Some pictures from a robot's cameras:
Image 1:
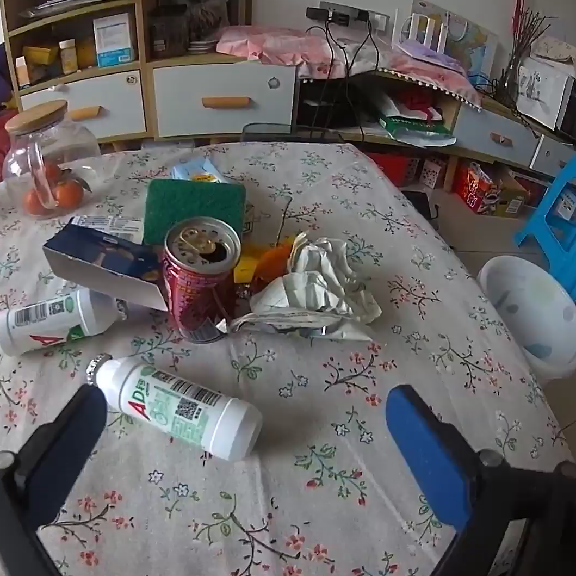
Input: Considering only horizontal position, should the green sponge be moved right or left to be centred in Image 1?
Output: right
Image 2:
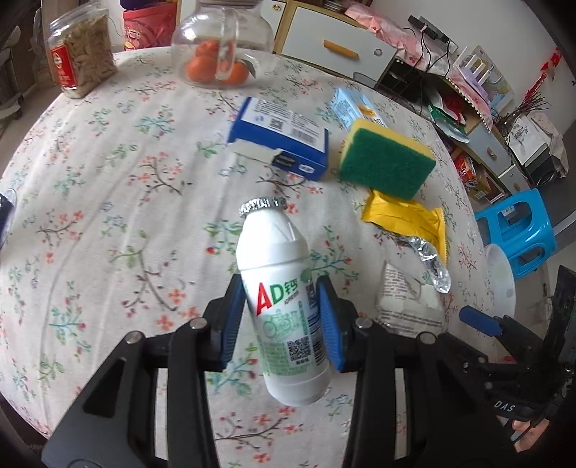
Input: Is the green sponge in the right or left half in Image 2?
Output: right
